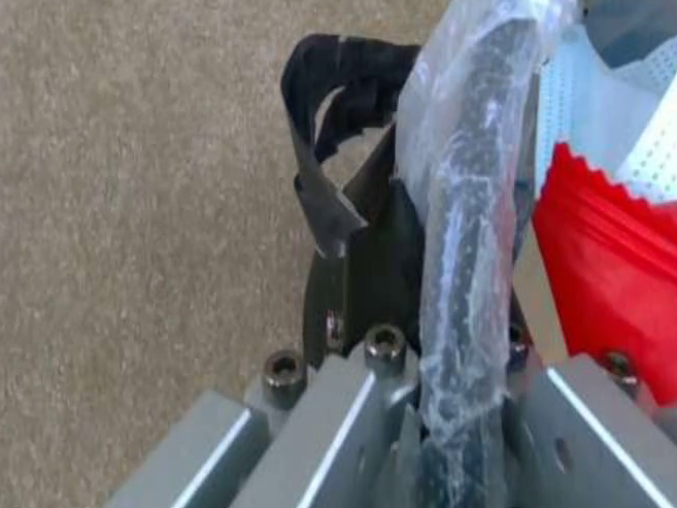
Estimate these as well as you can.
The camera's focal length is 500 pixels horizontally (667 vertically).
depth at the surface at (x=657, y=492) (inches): 2.7
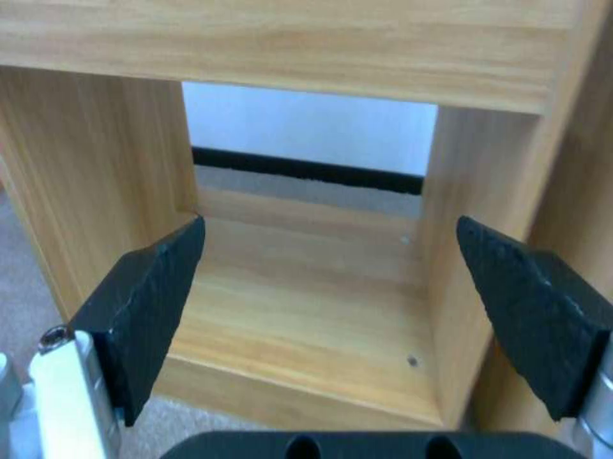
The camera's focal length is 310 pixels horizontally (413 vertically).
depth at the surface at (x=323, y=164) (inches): 39.5
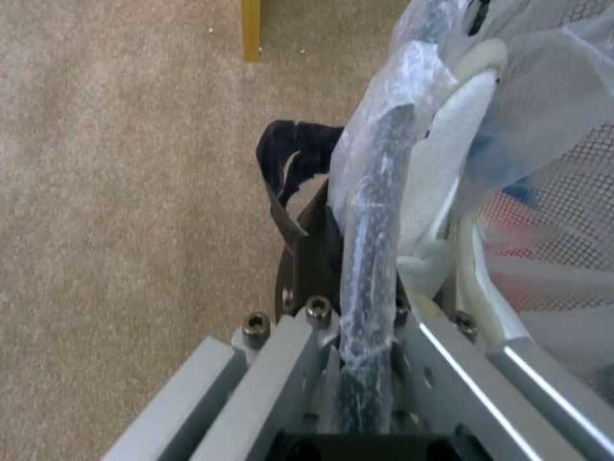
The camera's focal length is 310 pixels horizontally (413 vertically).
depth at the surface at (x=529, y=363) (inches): 3.1
